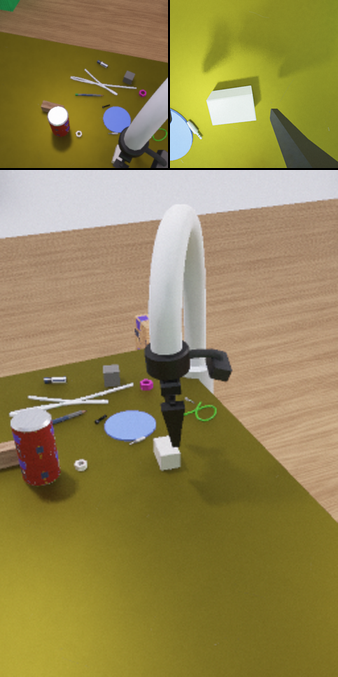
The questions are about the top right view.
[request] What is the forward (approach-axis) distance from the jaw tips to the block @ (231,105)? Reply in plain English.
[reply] About 3.1cm along the axis.
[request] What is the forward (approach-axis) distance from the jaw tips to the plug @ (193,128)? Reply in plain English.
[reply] About 6.0cm along the axis.
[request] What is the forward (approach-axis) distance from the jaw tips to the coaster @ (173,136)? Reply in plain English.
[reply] About 6.4cm along the axis.
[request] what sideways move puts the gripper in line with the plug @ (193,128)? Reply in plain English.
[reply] Probably 4.8cm to the left.
